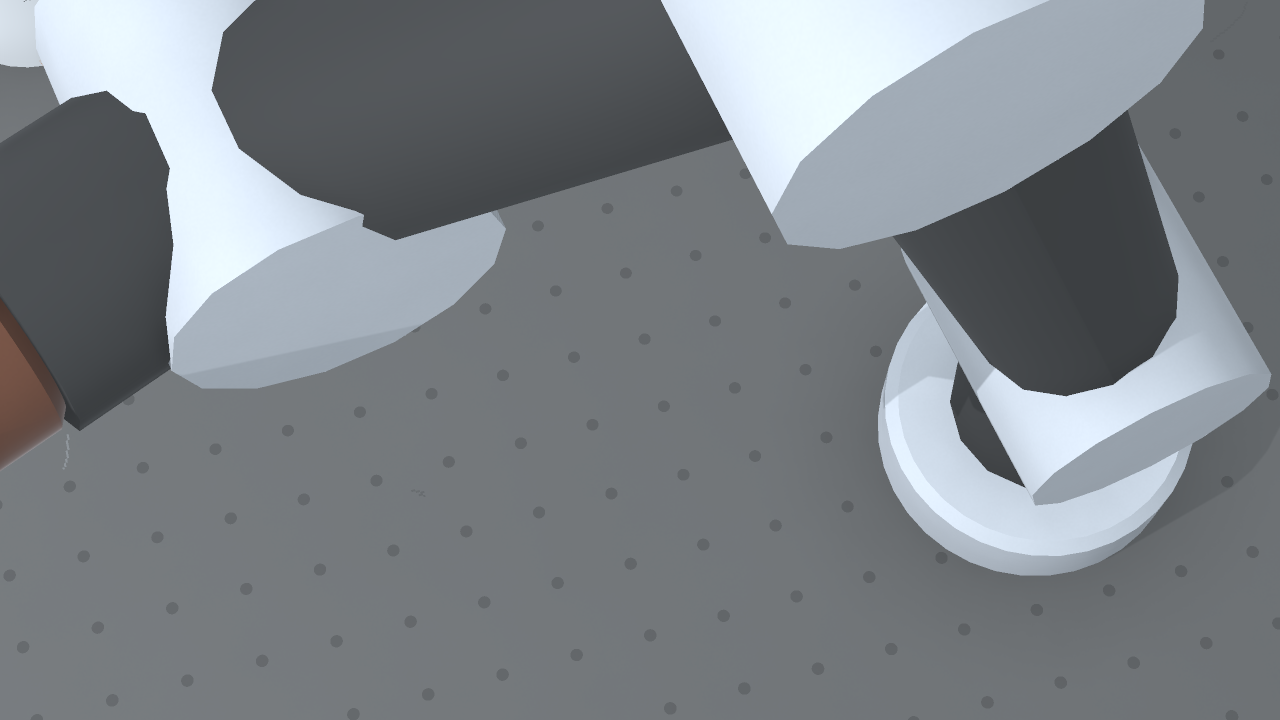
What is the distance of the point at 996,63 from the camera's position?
1.188ft

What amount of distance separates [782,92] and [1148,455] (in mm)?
378

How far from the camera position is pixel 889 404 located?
786 mm

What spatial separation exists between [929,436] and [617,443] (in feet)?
0.355

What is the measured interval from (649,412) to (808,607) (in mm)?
86

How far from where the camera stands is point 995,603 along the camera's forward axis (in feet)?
2.616

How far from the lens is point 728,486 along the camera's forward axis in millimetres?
811

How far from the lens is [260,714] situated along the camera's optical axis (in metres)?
0.788

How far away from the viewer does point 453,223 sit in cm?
50.6

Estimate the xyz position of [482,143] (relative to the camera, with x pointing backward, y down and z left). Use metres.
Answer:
(-0.443, -0.040, 0.029)

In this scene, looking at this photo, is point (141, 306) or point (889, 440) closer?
point (141, 306)

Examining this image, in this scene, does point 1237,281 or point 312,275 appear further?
point 1237,281

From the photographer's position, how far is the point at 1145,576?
800mm

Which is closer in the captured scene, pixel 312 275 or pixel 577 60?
pixel 577 60

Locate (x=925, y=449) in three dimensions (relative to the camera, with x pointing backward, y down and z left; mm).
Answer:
(-778, 29, -93)

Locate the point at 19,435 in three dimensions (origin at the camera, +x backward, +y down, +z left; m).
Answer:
(-0.493, 0.016, 0.128)

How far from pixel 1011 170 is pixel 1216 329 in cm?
27.8

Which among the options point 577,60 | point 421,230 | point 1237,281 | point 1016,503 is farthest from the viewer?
point 1237,281

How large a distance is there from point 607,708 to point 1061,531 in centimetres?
15.9

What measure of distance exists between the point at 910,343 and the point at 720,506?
0.279 feet

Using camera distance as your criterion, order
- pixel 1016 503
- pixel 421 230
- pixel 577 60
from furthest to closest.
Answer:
pixel 1016 503 → pixel 421 230 → pixel 577 60

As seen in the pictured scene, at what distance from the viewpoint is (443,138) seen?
44.7 cm

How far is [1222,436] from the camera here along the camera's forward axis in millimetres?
815
